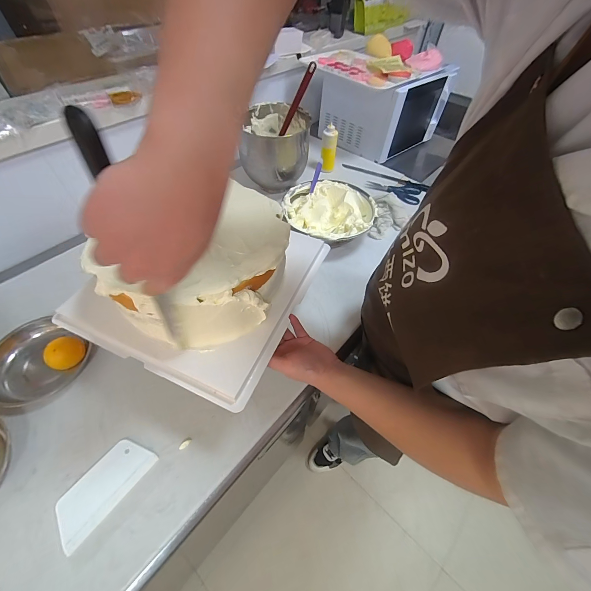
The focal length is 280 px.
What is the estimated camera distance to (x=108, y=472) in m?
0.458

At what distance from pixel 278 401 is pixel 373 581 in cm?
100.5

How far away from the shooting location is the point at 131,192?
0.597 ft

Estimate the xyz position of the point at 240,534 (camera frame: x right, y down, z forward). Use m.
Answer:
(-0.217, 0.936, 1.093)

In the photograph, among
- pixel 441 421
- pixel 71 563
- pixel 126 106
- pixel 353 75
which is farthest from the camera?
pixel 353 75

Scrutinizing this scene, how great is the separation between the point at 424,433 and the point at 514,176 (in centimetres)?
27.9

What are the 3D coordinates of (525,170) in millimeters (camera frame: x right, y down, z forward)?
(163, -89, 198)

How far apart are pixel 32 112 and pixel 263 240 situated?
64.4 centimetres

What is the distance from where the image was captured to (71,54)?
2.318 feet

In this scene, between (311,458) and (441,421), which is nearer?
(441,421)

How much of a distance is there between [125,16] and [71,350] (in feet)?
3.237

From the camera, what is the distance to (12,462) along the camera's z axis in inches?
18.13

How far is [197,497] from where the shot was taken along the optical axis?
0.442m

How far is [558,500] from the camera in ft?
0.670

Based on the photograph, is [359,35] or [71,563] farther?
[359,35]

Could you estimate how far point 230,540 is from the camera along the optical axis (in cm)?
107.9

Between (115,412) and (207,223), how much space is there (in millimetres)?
479

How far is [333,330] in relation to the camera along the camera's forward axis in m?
0.652

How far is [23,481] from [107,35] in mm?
992

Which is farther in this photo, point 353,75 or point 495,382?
point 353,75

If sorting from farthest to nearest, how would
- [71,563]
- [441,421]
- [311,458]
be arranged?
[311,458]
[71,563]
[441,421]

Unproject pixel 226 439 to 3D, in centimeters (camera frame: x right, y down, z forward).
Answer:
(-12.2, 25.5, 49.5)

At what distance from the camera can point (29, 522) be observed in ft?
1.382
